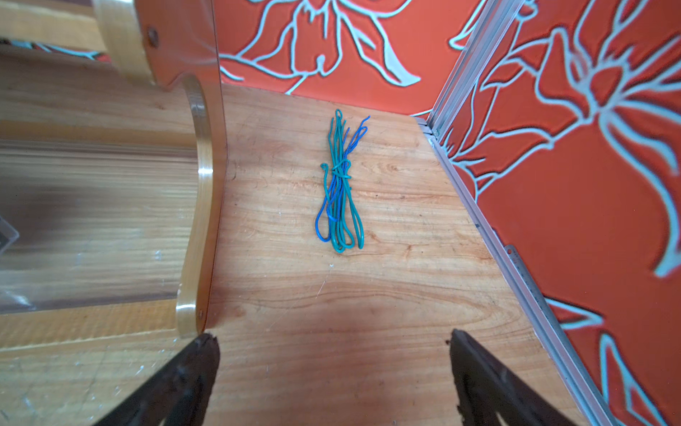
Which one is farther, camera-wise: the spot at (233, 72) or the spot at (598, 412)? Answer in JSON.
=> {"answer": "spot at (233, 72)"}
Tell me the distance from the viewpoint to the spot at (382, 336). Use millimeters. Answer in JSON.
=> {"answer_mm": 196}
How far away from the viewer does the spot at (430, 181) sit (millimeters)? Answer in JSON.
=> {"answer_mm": 359}
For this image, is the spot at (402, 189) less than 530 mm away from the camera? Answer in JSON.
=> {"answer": true}
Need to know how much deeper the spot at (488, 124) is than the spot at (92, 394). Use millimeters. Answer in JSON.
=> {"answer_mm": 270}
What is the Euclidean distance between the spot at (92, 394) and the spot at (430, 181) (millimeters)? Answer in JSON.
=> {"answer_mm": 380}
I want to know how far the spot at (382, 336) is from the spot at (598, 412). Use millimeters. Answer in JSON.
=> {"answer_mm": 223}
